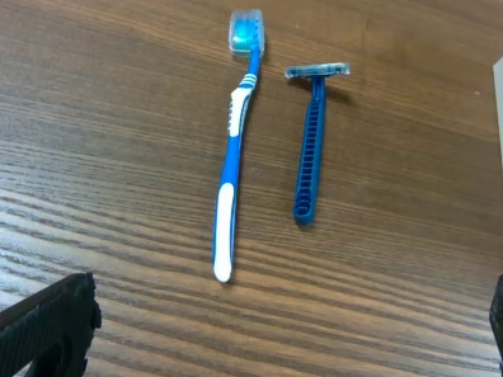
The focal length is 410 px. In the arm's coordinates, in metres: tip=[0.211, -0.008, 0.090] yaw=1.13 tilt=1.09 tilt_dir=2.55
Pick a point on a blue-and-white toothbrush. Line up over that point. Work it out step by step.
Blue-and-white toothbrush: at (247, 32)
Spot straight below the gripper: (223, 360)
Offset right in the picture ~ -0.008 m (measured parallel to the ground, though from here the point appears right of the landing spot)
Offset up in the picture ~ 0.200 m
Picture right, in the arm's axes = (cos(yaw), sin(yaw)) = (cos(1.13), sin(1.13)) = (0.427, 0.904)
Picture up, in the arm's axes = (-sin(yaw), cos(yaw)) = (-0.904, 0.427)
Move = offset right * picture right + offset up * picture up = -0.008 * (0.427, 0.904) + 0.200 * (-0.904, 0.427) = (-0.184, 0.078) m
Target = tip + move = (0.211, -0.008) + (-0.184, 0.078) = (0.027, 0.070) m
Distance to move = sqrt((-0.184)**2 + 0.078**2) = 0.200 m
Lined up to begin with (within 0.02 m)? 0.200 >= 0.02, so no
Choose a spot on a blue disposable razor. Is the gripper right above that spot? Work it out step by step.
Blue disposable razor: at (316, 71)
Spot straight below the gripper: (223, 360)
Offset right in the picture ~ 0.041 m
Offset up in the picture ~ 0.174 m
Picture right, in the arm's axes = (cos(yaw), sin(yaw)) = (cos(1.13), sin(1.13)) = (0.427, 0.904)
Picture up, in the arm's axes = (-sin(yaw), cos(yaw)) = (-0.904, 0.427)
Move = offset right * picture right + offset up * picture up = 0.041 * (0.427, 0.904) + 0.174 * (-0.904, 0.427) = (-0.140, 0.111) m
Target = tip + move = (0.211, -0.008) + (-0.140, 0.111) = (0.071, 0.103) m
Distance to move = sqrt((-0.140)**2 + 0.111**2) = 0.179 m
Lined up (within 0.02 m)? 0.179 >= 0.02, so no
